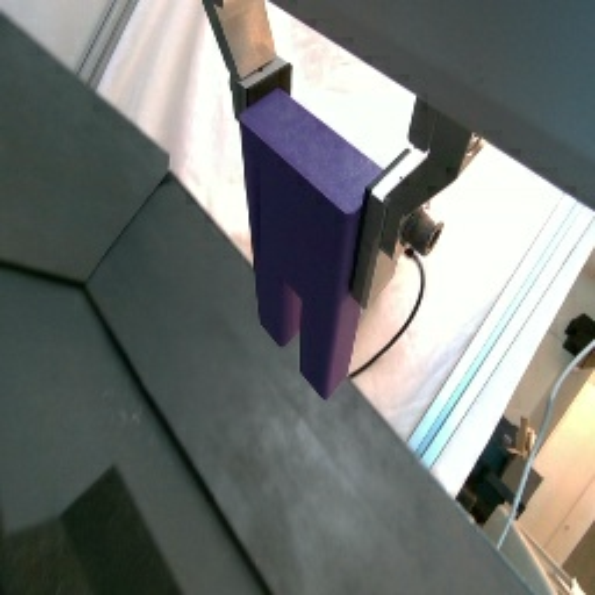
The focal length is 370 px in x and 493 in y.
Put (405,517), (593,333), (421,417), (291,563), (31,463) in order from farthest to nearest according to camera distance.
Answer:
(593,333), (421,417), (405,517), (291,563), (31,463)

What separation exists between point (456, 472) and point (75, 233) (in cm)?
55.3

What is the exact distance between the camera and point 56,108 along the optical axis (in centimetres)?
44.7

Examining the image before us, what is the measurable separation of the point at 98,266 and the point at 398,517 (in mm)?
447

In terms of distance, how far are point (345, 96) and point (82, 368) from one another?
535 mm

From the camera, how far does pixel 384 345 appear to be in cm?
56.2

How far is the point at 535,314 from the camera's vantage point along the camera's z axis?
472mm

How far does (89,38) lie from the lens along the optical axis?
85.7 cm

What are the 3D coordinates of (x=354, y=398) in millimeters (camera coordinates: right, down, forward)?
(80, 93, 457)

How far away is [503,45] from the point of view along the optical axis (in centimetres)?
5.8

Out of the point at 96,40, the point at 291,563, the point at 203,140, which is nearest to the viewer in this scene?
the point at 291,563

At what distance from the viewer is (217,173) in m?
0.684

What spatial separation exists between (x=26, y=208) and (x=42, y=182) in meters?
0.032

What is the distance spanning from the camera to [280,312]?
173 mm

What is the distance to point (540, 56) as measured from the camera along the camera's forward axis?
55 mm

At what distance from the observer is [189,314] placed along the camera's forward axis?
1.568 feet

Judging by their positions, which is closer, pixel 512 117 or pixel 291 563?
pixel 512 117

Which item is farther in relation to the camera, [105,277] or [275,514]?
[105,277]

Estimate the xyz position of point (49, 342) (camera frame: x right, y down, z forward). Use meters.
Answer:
(-0.245, 0.033, 0.367)

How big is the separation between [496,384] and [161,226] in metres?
0.505

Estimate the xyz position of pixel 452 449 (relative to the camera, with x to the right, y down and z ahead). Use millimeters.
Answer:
(215, 149, 480)

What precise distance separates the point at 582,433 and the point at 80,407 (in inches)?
168.86
